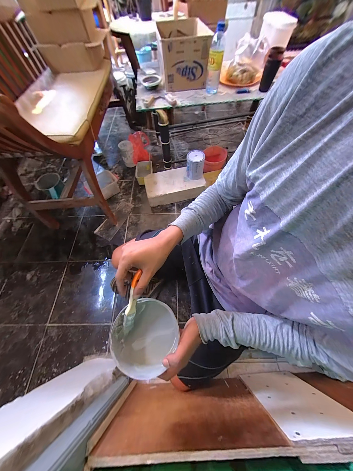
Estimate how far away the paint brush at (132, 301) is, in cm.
31.7
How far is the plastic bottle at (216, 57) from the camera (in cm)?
66.8
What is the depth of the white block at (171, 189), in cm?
98.8
